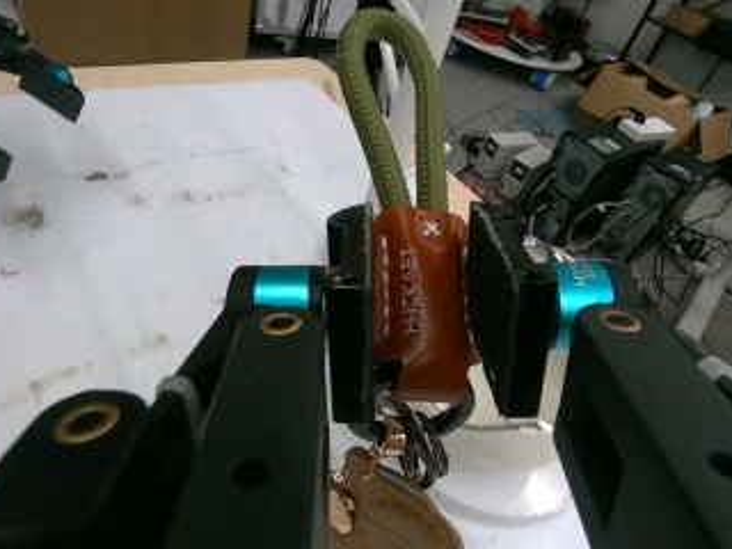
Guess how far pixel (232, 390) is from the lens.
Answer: 60 mm.
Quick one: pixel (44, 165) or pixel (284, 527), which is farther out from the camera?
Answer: Pixel (44, 165).
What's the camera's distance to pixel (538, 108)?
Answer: 2471 mm.
